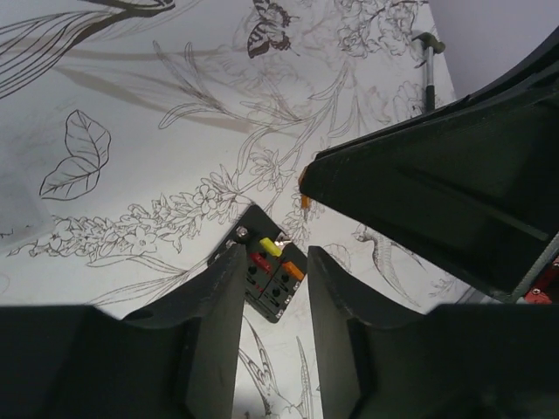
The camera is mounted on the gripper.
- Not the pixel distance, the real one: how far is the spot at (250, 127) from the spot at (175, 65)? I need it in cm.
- 8.1 centimeters
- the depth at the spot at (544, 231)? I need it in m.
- 0.101 meters
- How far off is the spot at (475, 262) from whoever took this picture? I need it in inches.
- 4.6 inches
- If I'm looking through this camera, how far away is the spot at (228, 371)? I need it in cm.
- 10.5 centimeters
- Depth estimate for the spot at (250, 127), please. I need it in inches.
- 12.5 inches
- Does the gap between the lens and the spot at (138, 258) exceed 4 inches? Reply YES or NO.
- YES
